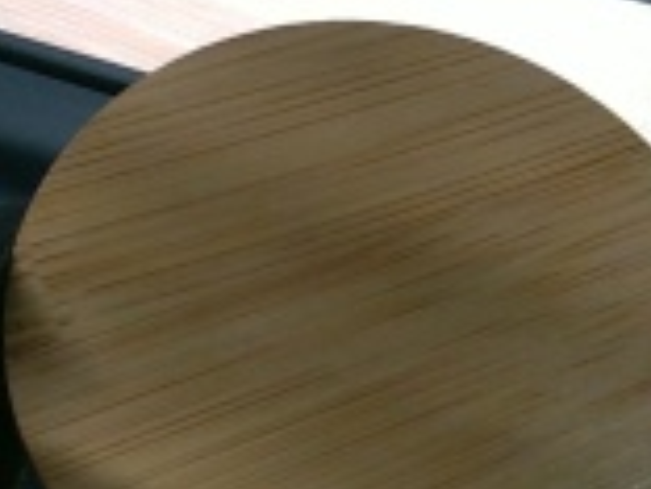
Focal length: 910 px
depth at the spot at pixel (x=477, y=394) = 3.2 inches
depth at the spot at pixel (x=523, y=445) = 3.1 inches
depth at the spot at pixel (x=219, y=294) = 3.3 inches
depth at the spot at pixel (x=127, y=407) = 3.1 inches
depth at the spot at pixel (x=536, y=315) = 3.4 inches
